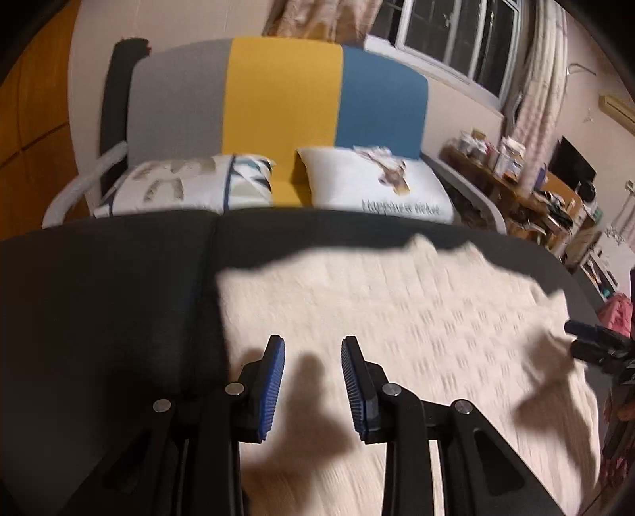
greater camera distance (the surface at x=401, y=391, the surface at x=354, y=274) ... the surface at x=354, y=274
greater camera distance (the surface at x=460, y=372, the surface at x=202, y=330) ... the surface at x=202, y=330
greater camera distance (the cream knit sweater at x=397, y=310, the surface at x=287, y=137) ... the surface at x=287, y=137
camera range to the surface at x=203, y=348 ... 0.173 metres
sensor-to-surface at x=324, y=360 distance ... 0.152 metres
